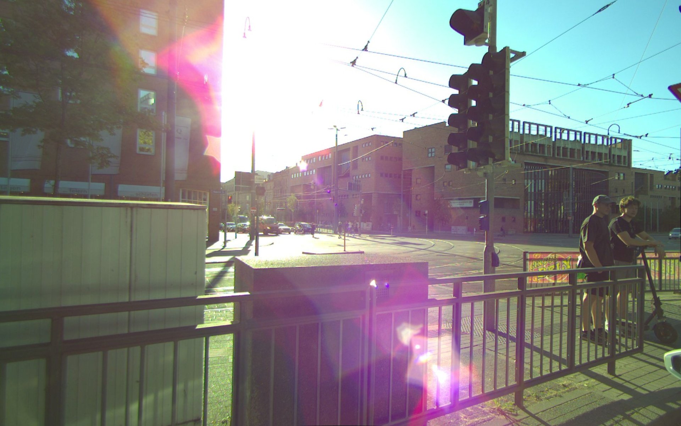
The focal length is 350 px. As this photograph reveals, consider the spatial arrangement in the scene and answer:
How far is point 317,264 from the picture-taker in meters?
12.0

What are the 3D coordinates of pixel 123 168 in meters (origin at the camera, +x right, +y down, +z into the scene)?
(-15.32, -3.13, 24.34)

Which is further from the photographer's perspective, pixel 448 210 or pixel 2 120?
pixel 448 210

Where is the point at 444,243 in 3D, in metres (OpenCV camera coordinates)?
(7.19, 1.90, 24.64)

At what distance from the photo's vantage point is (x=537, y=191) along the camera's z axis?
212 feet

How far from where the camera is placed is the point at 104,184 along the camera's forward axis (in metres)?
23.7

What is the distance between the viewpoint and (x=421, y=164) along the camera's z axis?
72.9m

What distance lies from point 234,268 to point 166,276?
2126mm

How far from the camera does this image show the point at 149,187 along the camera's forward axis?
24839 mm

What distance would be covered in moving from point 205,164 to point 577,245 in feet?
86.9

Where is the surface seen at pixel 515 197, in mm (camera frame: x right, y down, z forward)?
(31750, -3215, 64348)

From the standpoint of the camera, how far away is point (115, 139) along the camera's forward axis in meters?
19.9

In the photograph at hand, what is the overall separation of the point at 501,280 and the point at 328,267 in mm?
5177

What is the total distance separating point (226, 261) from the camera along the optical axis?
12557mm

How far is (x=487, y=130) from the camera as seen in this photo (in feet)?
14.5

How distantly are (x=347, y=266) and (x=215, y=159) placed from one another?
19282mm

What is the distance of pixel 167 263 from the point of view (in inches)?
453

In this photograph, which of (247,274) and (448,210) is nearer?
(247,274)

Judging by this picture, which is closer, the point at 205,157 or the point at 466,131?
the point at 466,131

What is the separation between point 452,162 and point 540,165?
69.6 m

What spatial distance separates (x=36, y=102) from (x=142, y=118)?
293 centimetres

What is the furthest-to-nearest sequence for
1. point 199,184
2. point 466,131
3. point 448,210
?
point 448,210, point 199,184, point 466,131

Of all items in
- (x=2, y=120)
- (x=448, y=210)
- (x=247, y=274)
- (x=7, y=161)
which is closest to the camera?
(x=247, y=274)
